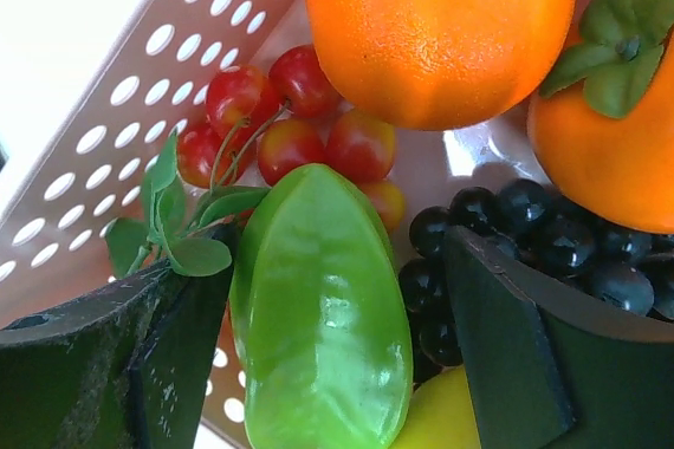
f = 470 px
Relative to the TCP, is the basket at x=225, y=5 off to the right?
no
How far forward of the tool tip is the basket at x=225, y=5, along the tool axis (centimeters)? Just the number.
3.2
